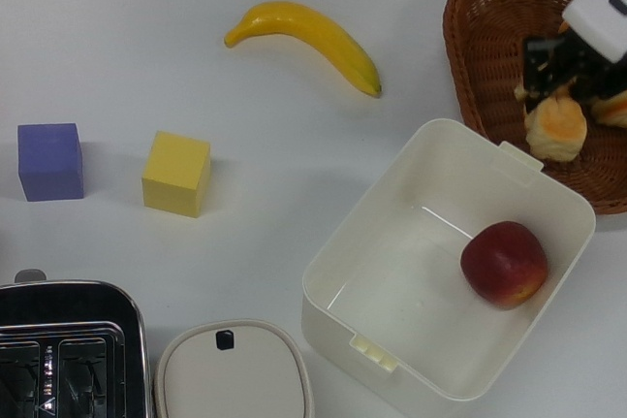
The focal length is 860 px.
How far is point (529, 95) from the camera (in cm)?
91.6
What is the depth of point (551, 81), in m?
0.875
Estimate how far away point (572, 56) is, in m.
0.840
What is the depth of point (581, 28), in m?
0.734
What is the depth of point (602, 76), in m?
0.857
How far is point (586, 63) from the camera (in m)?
0.838
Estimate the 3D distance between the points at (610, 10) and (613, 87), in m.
0.176
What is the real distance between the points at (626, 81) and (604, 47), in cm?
16.6
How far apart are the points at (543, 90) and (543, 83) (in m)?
0.008
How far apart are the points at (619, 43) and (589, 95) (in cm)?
18.1
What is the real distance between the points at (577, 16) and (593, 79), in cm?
15.0
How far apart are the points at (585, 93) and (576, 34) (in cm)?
10.1
